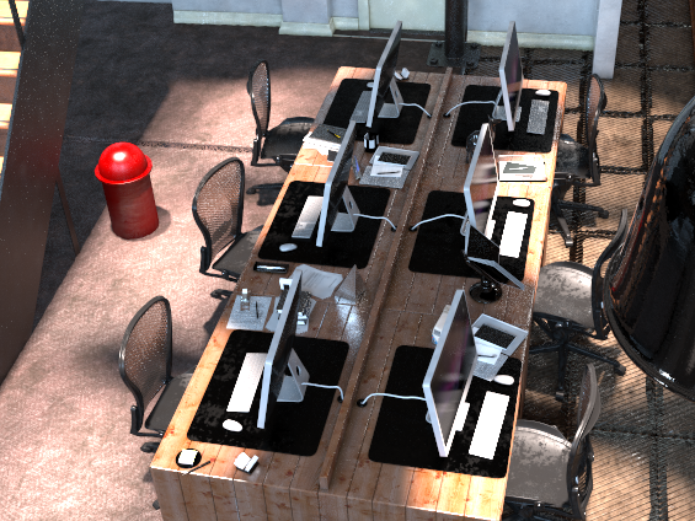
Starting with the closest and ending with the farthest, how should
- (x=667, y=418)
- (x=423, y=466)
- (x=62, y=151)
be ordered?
(x=423, y=466)
(x=667, y=418)
(x=62, y=151)

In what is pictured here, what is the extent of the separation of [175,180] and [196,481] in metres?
3.79

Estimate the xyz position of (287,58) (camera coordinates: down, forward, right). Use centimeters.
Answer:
(-188, 1018, -56)

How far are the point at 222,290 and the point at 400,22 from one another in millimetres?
2296

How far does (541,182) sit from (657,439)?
1.83 meters

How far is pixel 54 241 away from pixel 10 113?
4.96 ft

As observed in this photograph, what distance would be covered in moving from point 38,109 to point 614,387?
4.11 meters

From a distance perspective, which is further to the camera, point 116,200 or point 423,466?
point 116,200

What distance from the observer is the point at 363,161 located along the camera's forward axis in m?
7.45

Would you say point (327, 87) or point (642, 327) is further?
point (327, 87)

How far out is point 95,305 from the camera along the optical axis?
24.8 ft

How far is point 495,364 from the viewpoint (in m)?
5.85

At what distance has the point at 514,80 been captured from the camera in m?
7.64

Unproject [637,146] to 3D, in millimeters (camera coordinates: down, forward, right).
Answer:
(-910, 8768, 2326)

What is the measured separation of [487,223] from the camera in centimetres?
663

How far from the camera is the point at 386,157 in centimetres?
744

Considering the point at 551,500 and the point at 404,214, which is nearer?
the point at 551,500

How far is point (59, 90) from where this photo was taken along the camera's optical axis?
24.5 ft

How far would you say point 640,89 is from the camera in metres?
9.46

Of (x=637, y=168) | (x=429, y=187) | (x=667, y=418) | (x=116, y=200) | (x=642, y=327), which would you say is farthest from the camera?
(x=637, y=168)

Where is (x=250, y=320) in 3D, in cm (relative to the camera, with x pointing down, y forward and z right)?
(34, 624, -56)

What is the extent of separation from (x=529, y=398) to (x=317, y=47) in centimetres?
484

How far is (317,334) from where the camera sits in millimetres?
6116
